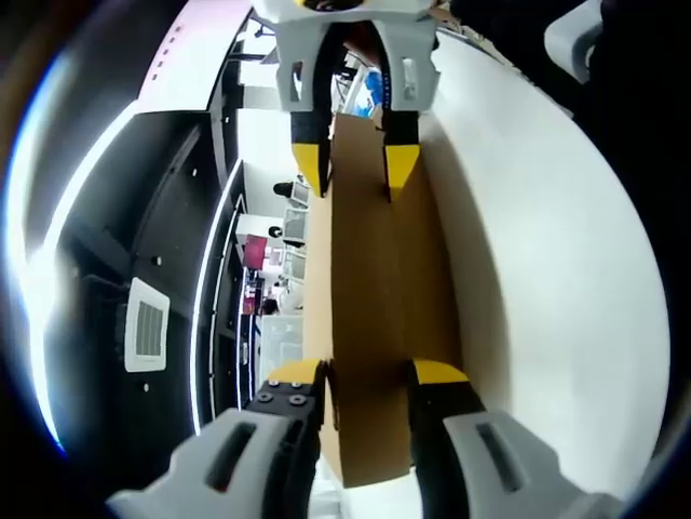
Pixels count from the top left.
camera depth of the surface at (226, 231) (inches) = 192
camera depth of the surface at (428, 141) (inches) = 8
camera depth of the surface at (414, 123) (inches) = 5
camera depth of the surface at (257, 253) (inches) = 139
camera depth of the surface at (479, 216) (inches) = 6
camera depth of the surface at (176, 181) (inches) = 95
